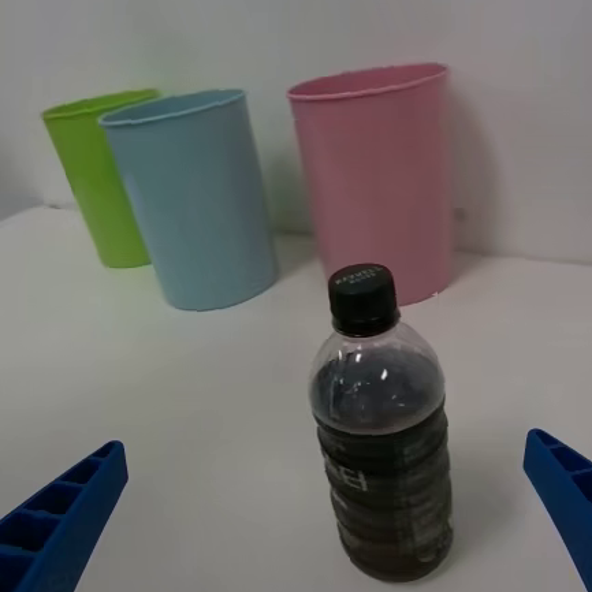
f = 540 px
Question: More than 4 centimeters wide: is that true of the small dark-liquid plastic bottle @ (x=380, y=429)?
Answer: Yes

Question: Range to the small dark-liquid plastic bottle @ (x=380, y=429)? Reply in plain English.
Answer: The small dark-liquid plastic bottle @ (x=380, y=429) sits 24.6 centimeters from the camera.

